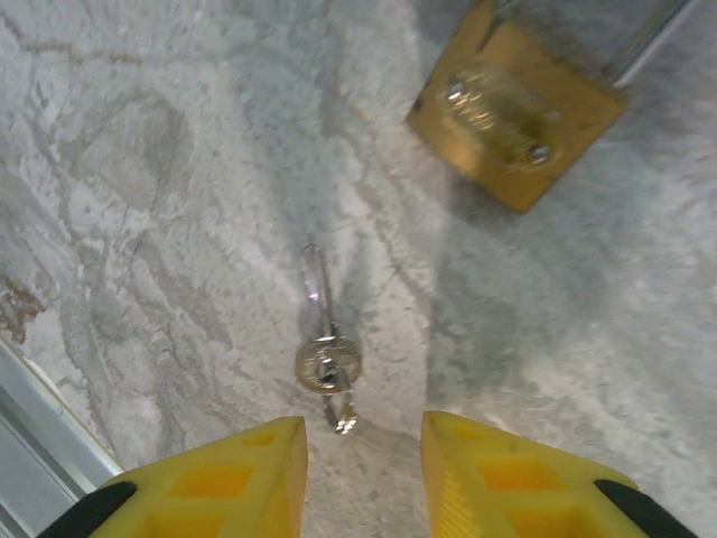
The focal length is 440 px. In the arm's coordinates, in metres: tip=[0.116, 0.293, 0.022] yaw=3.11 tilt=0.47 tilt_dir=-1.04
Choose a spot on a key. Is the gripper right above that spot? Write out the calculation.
Key: pixel (325, 359)
Spot straight below the gripper: (374, 420)
Offset right in the picture ≈ -0.011 m
Offset up in the picture ≈ 0.015 m
Picture right, in the arm's axes = (cos(yaw), sin(yaw)) = (cos(3.11), sin(3.11)) = (-1.000, 0.032)
Picture up, in the arm's axes = (-sin(yaw), cos(yaw)) = (-0.032, -1.000)
Move = offset right × picture right + offset up × picture up = -0.011 × (-1.000, 0.032) + 0.015 × (-0.032, -1.000) = (0.011, -0.015) m
Goal = tip + move = (0.116, 0.293) + (0.011, -0.015) = (0.127, 0.278) m
Distance to move = √(0.011² + (-0.015)²) = 0.019 m
Lined up (within 0.02 m)? 0.019 < 0.02, so yes
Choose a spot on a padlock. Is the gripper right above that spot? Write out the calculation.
Padlock: pixel (515, 123)
Spot straight below the gripper: (374, 420)
Offset right in the picture ≈ 0.030 m
Offset up in the picture ≈ 0.060 m
Picture right, in the arm's axes = (cos(yaw), sin(yaw)) = (cos(3.11), sin(3.11)) = (-1.000, 0.032)
Picture up, in the arm's axes = (-sin(yaw), cos(yaw)) = (-0.032, -1.000)
Move = offset right × picture right + offset up × picture up = 0.030 × (-1.000, 0.032) + 0.060 × (-0.032, -1.000) = (-0.032, -0.059) m
Goal = tip + move = (0.116, 0.293) + (-0.032, -0.059) = (0.084, 0.234) m
Distance to move = √((-0.032)² + (-0.059)²) = 0.067 m
Lined up (within 0.02 m)? 0.067 ≥ 0.02, so no
